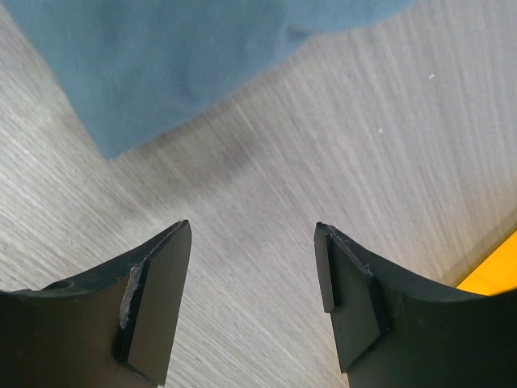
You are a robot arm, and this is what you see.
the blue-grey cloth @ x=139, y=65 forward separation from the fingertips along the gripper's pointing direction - 4.9 cm.
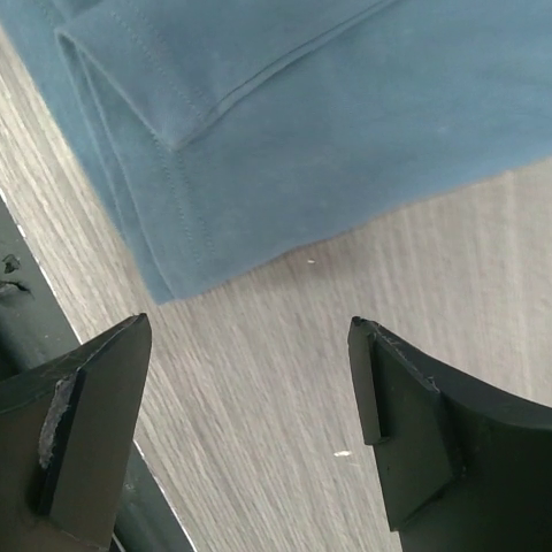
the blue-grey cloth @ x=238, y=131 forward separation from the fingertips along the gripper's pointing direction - 7.0 cm.
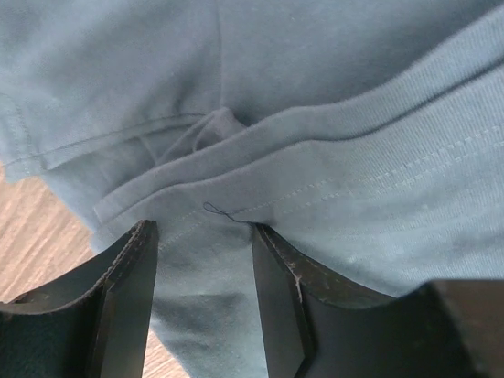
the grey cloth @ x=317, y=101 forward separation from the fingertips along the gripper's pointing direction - 1.8 cm.
